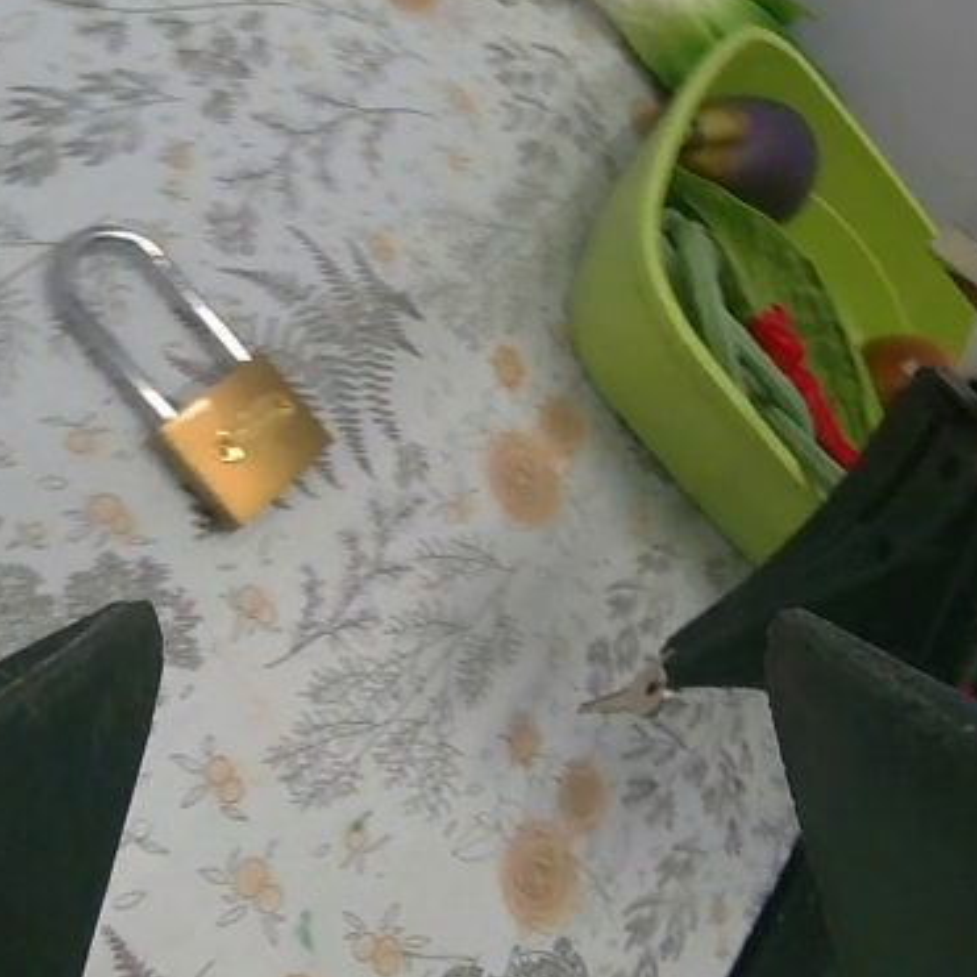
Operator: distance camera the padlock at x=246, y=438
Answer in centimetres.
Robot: 37.2
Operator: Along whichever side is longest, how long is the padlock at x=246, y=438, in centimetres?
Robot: 11.5
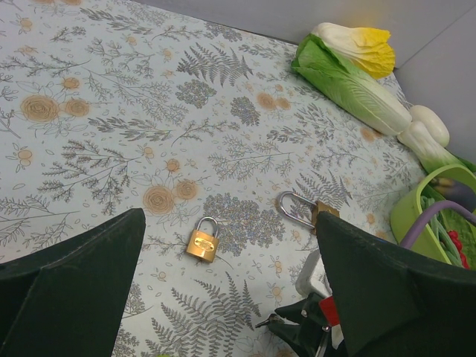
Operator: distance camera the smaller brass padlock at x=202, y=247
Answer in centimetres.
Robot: 36.1
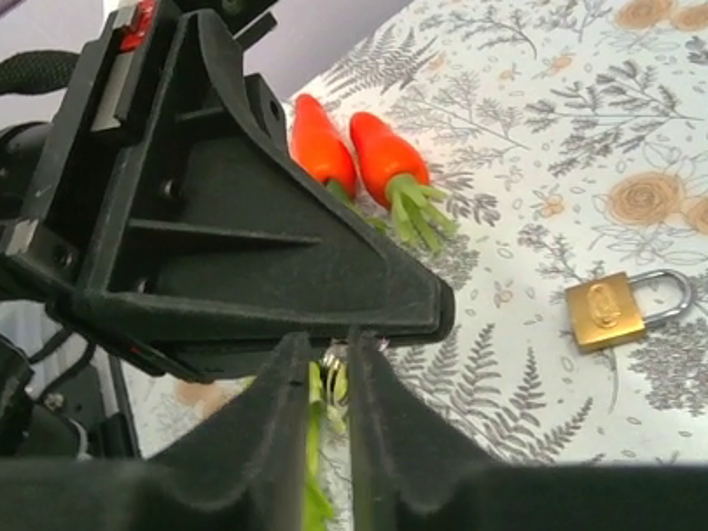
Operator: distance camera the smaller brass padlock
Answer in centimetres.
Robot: 32.8
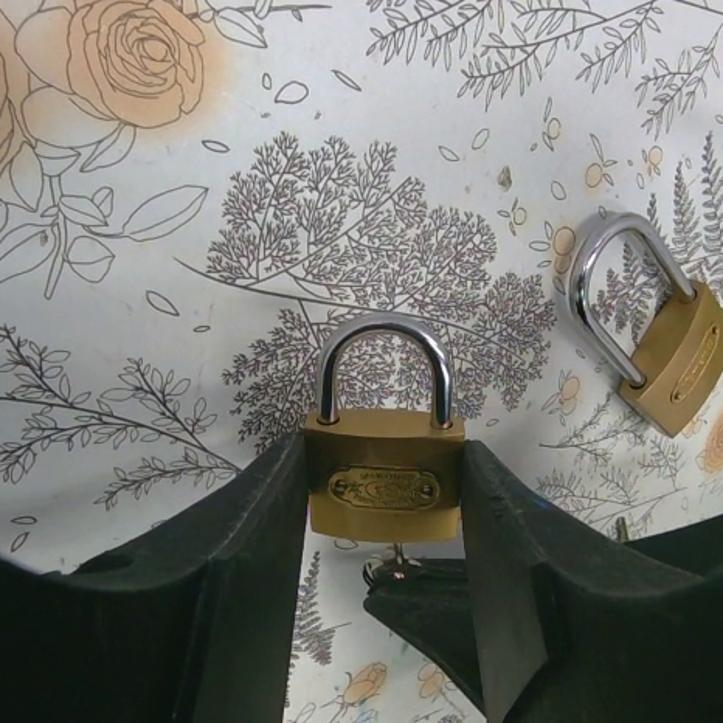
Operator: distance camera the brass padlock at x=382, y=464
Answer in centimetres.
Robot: 13.8
